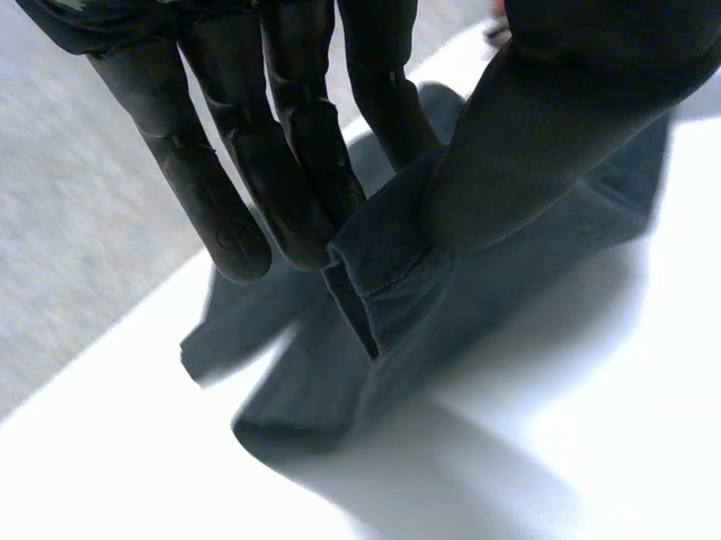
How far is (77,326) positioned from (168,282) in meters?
0.141

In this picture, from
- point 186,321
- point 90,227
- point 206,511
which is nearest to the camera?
point 206,511

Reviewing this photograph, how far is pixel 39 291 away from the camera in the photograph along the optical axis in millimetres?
618

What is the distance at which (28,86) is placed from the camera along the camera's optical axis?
57.1 cm

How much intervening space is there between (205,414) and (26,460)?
10.83 inches

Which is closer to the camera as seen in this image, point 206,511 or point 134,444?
point 206,511

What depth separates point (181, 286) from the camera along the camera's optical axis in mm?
647

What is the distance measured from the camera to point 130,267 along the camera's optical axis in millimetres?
676

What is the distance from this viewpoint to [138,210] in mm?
668

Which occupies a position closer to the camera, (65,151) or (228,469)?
(228,469)

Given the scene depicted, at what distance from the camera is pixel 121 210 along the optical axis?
0.656 metres

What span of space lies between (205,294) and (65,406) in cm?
21.0

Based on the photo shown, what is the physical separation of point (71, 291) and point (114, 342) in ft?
0.344

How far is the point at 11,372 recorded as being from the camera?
617mm

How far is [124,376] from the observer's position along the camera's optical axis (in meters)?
0.503

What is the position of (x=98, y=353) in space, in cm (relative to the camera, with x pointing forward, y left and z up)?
(61.6, 36.9, -11.2)

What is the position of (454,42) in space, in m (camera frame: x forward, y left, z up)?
(0.908, -0.192, 0.480)
